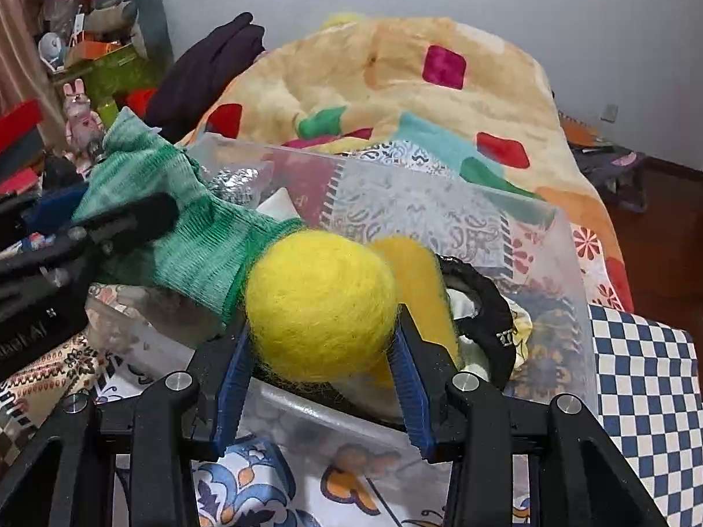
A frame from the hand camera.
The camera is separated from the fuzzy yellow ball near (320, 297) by 4 inches.
